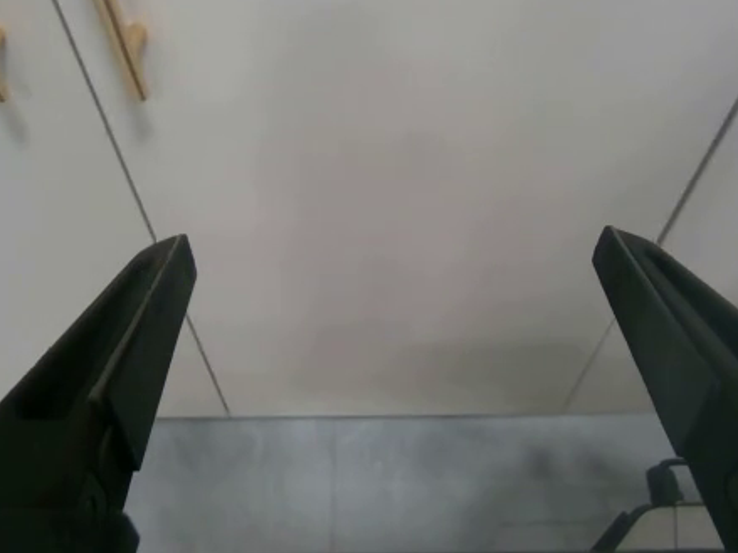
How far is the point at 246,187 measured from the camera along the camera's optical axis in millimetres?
411

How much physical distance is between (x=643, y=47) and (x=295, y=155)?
0.230 m

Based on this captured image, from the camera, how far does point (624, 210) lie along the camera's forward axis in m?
0.437

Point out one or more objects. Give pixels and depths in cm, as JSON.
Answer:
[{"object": "pale cabinet doors", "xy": [375, 184], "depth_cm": 41.0}]

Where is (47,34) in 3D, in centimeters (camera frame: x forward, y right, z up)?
(31.5, -18.8, 14.2)

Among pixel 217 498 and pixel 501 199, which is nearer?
pixel 501 199

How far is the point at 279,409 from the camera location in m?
0.712

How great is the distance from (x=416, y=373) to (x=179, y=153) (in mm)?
376

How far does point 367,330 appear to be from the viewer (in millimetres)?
566

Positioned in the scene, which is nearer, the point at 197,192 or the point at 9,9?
the point at 9,9

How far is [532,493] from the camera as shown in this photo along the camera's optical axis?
77.4 cm

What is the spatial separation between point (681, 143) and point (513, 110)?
127 mm

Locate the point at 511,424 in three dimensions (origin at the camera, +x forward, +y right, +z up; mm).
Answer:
(842, 217, -225)

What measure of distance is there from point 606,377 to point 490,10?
1.584ft

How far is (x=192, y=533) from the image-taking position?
755 mm

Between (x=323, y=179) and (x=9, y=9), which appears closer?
(x=9, y=9)

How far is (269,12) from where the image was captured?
0.308 m

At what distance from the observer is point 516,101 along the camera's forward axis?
35.8 cm
